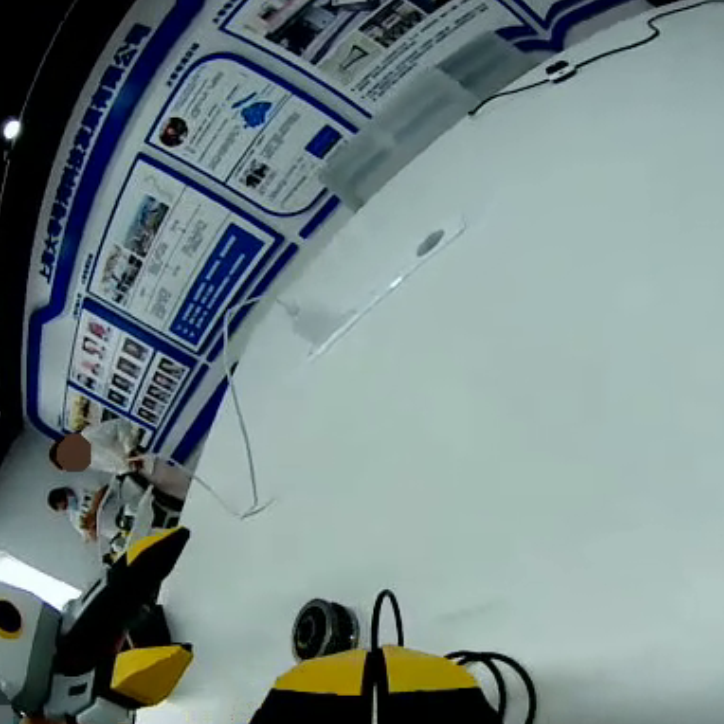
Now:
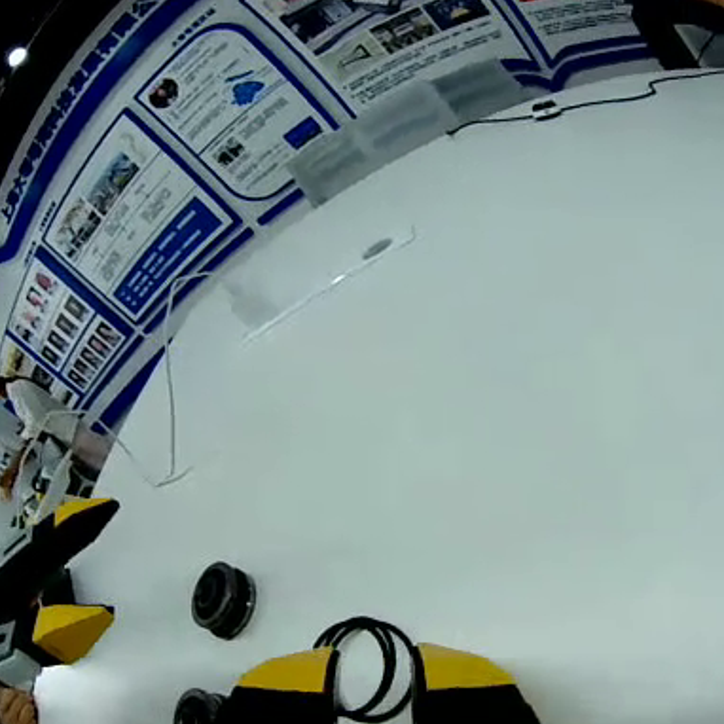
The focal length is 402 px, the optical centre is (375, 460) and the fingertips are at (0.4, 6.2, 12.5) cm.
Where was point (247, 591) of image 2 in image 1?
[350, 627]
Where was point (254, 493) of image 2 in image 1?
[342, 519]
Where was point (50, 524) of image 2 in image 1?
[123, 563]
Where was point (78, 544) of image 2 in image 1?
[155, 579]
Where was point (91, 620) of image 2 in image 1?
[170, 660]
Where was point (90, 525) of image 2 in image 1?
[163, 558]
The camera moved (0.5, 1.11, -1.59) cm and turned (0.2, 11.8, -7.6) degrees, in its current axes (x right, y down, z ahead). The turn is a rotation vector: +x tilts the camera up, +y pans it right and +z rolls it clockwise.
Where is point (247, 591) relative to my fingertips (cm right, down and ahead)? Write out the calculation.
Match in image 1: (350, 627)
Lens distortion: small
With the camera's turn undone = (350, 627) rotated by (-0.2, -11.8, 7.6) degrees = (241, 625)
Shift in y = 625 - 591 = 34 px
Pixels from centre = 625 - 460 = 165 px
Depth = (focal length * move down - pixels from centre * move ahead) / shift = (402 * 1.11 - 165 * (-1.59)) / 34 = (446.22 - (-262.35)) / 34 = 708.57 / 34 = 20.8 cm
Right of the camera ~ -7.2 cm
Down from the camera ~ 7.4 cm
From the fingertips = (right, down, depth) - fingertips = (-7.2, 7.4, 20.8) - (0.4, 6.2, 12.5) = (-7.6, 1.2, 8.3) cm
Between the fingers? no
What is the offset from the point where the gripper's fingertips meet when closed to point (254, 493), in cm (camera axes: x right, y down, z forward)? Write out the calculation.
Match in image 1: (342, 519)
Lens distortion: small
With the camera's turn undone = (342, 519) rotated by (-0.2, -11.8, 7.6) degrees = (248, 512)
Shift in y = 512 - 493 = 19 px
Pixels from centre = 512 - 460 = 52 px
Depth = (focal length * move down - pixels from centre * move ahead) / shift = (402 * 1.11 - 52 * (-1.59)) / 19 = (446.22 - (-82.68)) / 19 = 528.9 / 19 = 27.8 cm
Right of the camera ~ -8.6 cm
Down from the camera ~ 2.4 cm
From the fingertips = (right, down, depth) - fingertips = (-8.6, 2.4, 27.8) - (0.4, 6.2, 12.5) = (-9.0, -3.8, 15.3) cm
Between the fingers? no
